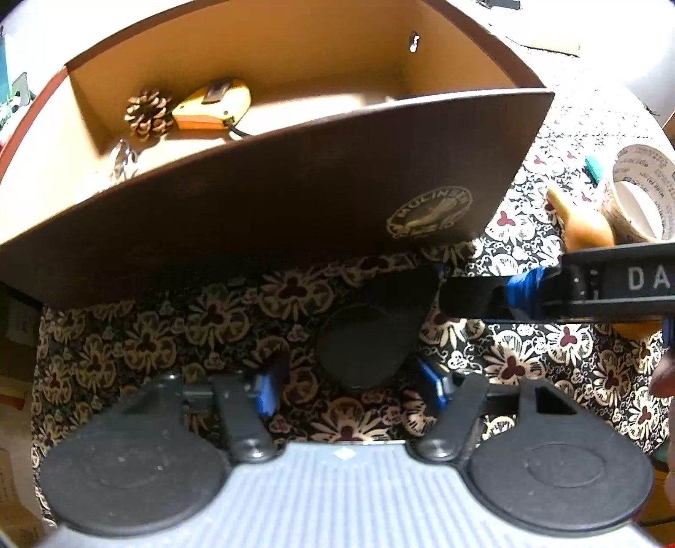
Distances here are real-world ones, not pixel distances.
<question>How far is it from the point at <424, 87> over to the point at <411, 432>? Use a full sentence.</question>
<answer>The point at <411, 432> lies at a distance from the point at <424, 87> of about 0.24m.</answer>
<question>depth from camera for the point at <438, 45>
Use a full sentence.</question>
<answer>From where the picture was taken, the point at <438, 45> is about 0.16m away.</answer>
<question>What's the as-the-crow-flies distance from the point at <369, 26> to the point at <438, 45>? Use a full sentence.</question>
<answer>The distance of the point at <369, 26> from the point at <438, 45> is about 0.08m.</answer>
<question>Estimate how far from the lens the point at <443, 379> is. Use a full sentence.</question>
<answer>Judging by eye, the point at <443, 379> is 0.10m from the camera.</answer>
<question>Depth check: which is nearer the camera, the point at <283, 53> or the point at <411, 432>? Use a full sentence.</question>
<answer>Of the two, the point at <283, 53> and the point at <411, 432>, the one nearest the camera is the point at <411, 432>.</answer>
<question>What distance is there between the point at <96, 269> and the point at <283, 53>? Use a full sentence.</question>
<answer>The point at <96, 269> and the point at <283, 53> sit about 0.23m from each other.</answer>
